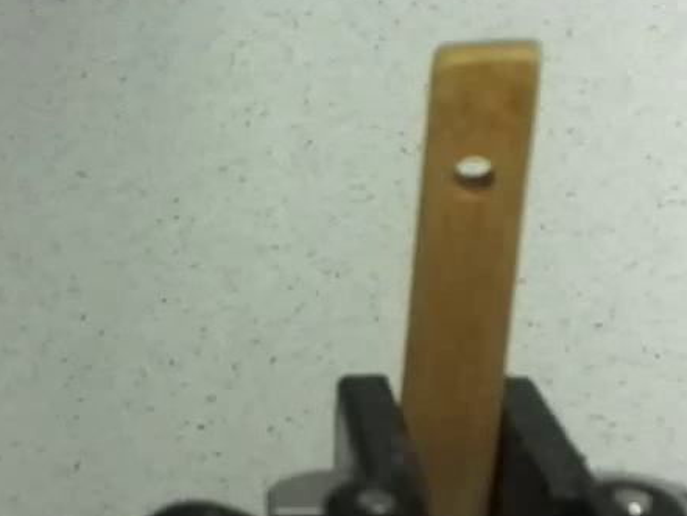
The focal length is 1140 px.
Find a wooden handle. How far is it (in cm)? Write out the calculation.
Pixel: (475, 125)
Edges: (409, 302), (510, 313)
Apparent span = √((510 − 409)² + (313 − 302)²) = 102 px
Real span ≈ 1.3 cm
Depth = focal length × real span / apparent span = 1140 × 1.3 / 102 = 14.5 cm
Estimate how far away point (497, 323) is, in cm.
14.8
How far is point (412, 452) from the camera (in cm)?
14.3
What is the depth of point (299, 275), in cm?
38.6
